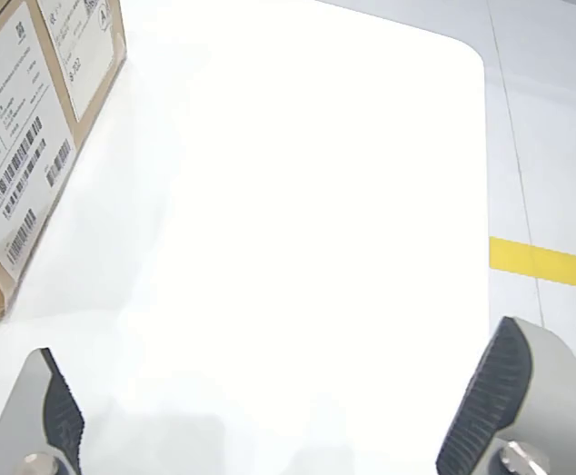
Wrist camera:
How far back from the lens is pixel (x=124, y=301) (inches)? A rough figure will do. 10in
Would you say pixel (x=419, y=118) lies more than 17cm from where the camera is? yes
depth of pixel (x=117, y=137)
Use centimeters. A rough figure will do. 31cm
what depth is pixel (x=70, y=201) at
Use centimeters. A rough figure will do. 28cm
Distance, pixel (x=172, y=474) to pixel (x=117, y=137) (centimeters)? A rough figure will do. 22cm
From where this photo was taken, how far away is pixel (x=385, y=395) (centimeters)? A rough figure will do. 23cm
